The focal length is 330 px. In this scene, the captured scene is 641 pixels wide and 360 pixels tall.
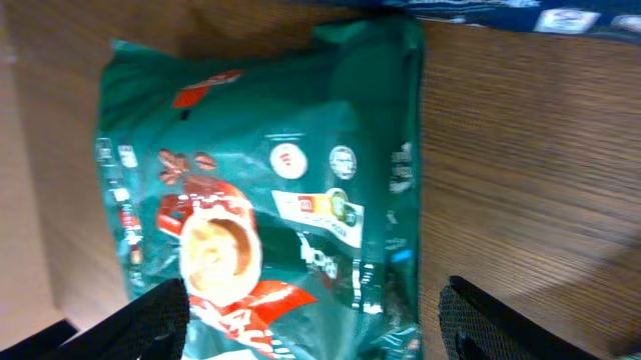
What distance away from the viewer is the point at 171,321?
0.08 meters

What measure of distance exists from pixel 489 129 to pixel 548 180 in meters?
0.03

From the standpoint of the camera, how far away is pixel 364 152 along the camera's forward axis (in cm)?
11.8

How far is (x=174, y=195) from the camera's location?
17.0 cm

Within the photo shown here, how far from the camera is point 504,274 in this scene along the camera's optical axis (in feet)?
0.53

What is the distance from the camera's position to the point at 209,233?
0.17m

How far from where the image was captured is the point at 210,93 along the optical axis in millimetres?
152

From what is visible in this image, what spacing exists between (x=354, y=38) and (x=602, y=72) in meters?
0.10

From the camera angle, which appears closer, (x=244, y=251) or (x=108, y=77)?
(x=244, y=251)

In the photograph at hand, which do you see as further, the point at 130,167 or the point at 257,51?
the point at 257,51

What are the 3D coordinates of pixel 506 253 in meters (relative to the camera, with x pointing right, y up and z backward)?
(0.092, -0.036, -0.160)

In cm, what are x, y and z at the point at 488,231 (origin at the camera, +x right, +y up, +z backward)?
(8.3, -2.5, -16.1)

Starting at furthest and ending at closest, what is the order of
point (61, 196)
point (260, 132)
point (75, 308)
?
point (75, 308) → point (61, 196) → point (260, 132)

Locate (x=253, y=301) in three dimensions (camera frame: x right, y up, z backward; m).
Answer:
(-0.033, -0.059, -0.159)

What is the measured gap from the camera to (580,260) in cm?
14.5

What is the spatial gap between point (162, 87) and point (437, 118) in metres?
0.15

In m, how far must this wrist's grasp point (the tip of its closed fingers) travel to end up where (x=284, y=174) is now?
0.05

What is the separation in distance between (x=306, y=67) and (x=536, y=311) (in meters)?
0.16

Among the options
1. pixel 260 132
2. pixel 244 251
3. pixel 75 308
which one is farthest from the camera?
pixel 75 308

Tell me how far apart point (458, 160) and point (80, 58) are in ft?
1.12

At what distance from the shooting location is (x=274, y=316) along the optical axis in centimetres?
15.6

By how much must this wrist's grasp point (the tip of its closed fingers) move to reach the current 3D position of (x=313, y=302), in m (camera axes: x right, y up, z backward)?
(-0.002, -0.020, -0.048)

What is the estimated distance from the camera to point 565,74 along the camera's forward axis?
0.13 metres

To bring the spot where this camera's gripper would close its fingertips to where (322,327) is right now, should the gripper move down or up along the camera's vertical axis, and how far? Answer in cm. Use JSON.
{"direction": "down", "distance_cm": 3.2}

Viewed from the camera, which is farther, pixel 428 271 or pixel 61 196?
pixel 61 196

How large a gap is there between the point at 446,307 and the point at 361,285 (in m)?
0.04

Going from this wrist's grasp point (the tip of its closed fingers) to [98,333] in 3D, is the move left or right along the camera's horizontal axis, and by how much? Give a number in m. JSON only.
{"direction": "left", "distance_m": 0.042}
